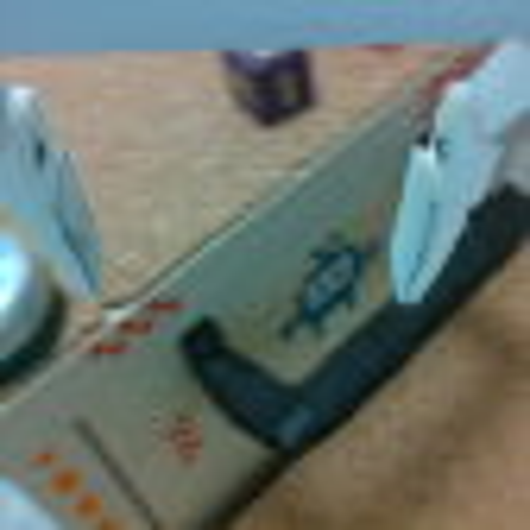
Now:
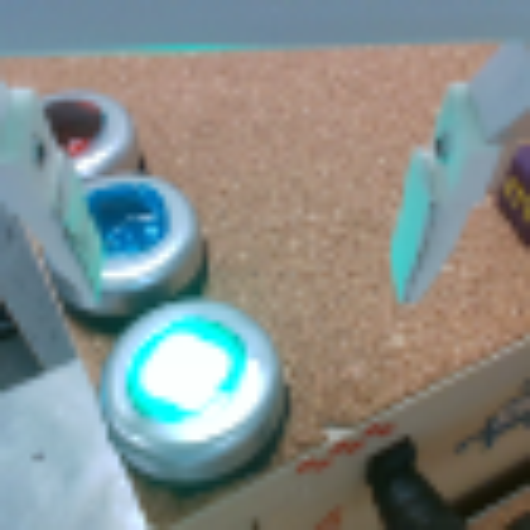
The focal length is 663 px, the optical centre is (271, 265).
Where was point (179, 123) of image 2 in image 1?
out of view
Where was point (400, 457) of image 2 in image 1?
[209, 338]
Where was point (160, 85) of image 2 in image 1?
out of view
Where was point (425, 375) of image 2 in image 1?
[189, 245]
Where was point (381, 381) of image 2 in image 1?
[150, 261]
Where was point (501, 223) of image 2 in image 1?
[243, 115]
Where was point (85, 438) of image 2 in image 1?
out of view
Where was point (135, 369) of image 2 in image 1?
out of view
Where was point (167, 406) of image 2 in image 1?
out of view
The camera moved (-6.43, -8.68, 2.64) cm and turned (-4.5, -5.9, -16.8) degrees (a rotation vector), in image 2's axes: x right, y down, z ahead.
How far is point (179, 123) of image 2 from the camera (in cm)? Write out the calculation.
Match in image 1: out of view, so can't triangulate
Depth ≈ 40.0 cm
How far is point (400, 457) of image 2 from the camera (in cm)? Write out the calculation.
Match in image 1: (209, 338)
Lens distortion: small
Without the rotation = (209, 338) rotated by (4.5, 5.9, 16.8) degrees = (266, 275)
Shift in y = 275 - 457 = -182 px
Pixels from centre = 275 - 265 = 10 px
Depth = (focal length × move down - pixels from centre × move ahead) / shift = (663 × (-8.68) - 10 × 2.64) / (-182) = (-5754.84 - 26.4) / (-182) = -5781.24 / (-182) = 31.8 cm
